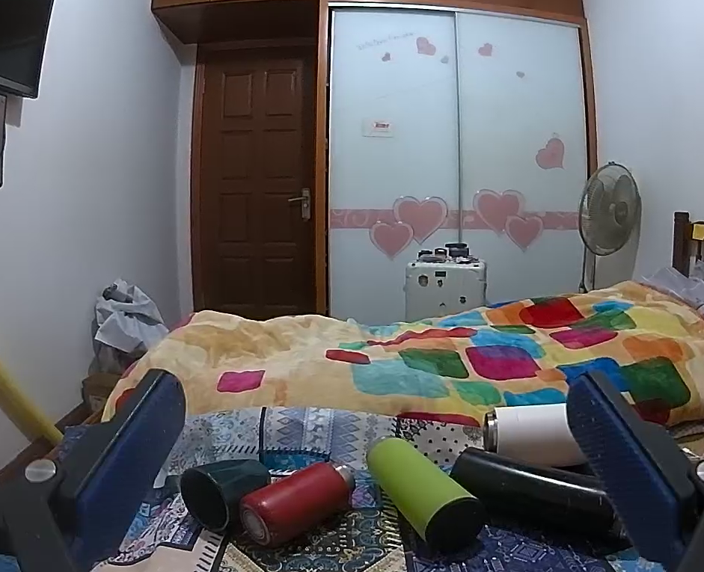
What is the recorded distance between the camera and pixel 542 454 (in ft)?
1.605

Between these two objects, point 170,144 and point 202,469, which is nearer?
point 202,469

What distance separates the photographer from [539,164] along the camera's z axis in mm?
2282

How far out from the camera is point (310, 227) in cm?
293.6

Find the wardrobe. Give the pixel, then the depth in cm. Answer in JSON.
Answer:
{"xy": [458, 148], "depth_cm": 228.5}

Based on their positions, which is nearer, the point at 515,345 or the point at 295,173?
the point at 515,345

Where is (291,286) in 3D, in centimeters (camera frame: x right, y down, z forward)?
(-39.5, 0.7, 299.5)

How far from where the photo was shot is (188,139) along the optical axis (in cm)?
284.6

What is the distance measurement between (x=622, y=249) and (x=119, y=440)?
2.424 meters

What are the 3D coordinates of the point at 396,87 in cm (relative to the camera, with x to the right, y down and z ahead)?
(22.6, -103.9, 224.7)

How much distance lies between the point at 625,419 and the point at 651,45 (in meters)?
2.275

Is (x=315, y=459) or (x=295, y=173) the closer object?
(x=315, y=459)

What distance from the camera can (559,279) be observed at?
236.2 cm

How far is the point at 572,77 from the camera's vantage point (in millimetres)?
2198

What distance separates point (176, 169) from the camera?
9.397ft

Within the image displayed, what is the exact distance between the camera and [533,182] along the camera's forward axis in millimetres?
2297

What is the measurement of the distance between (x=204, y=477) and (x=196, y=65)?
304.5cm

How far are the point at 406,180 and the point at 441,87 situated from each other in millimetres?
539
